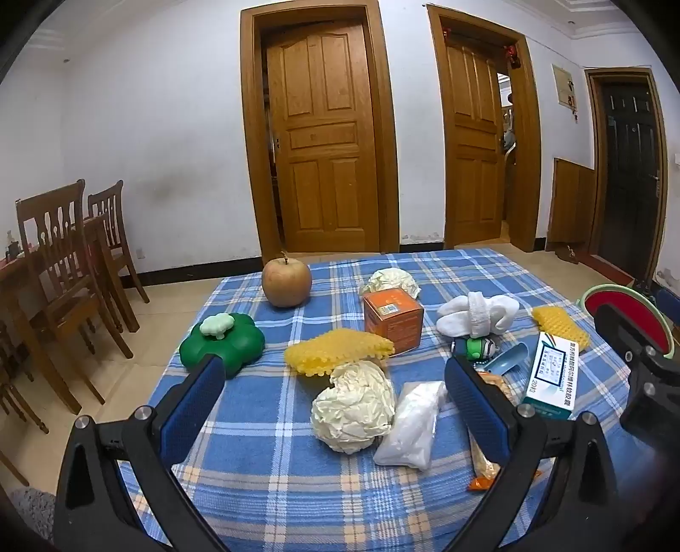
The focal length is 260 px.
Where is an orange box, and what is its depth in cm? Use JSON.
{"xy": [393, 315], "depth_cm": 22.9}
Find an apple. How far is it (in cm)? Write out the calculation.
Position in the image: (287, 278)
Endpoints: (273, 259), (300, 303)
Apparent size = √((300 − 273)² + (303 − 259)²) = 52 px
Physical size ≈ 6.9 cm
Distance = focal length × physical size / apparent size = 260 × 6.9 / 52 = 34.5 cm
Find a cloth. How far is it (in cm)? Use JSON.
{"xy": [473, 315], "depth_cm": 21.9}
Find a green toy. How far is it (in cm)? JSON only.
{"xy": [242, 344], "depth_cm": 24.3}
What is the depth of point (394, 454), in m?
0.133
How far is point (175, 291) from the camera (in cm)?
178.5
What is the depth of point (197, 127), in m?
1.408
